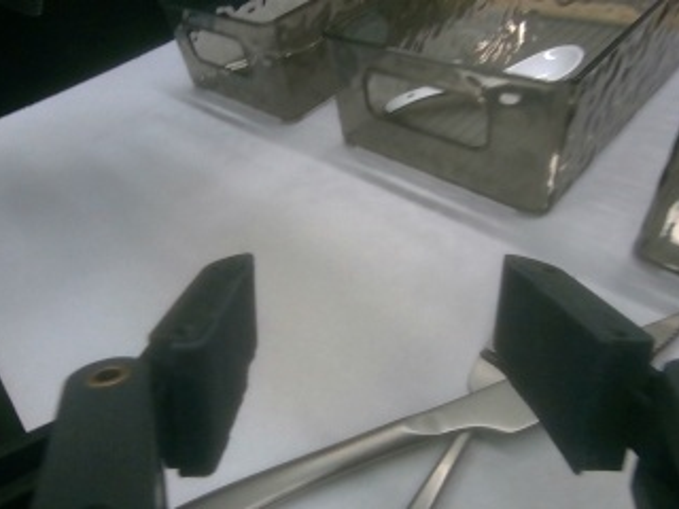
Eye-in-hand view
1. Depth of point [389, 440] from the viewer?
0.174 metres.
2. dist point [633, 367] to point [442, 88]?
0.193 metres.
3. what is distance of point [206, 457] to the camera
0.072 metres.
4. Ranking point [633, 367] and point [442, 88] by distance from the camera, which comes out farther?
Point [442, 88].
